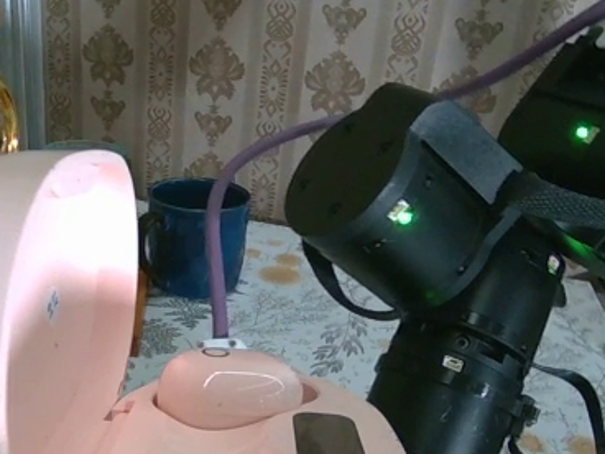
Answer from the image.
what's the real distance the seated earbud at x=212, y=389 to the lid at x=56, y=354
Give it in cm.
2.1

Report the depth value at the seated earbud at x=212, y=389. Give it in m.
0.084

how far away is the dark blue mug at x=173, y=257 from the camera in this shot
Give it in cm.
54.1

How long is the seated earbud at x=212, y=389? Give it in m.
0.019

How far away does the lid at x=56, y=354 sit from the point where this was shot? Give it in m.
0.077

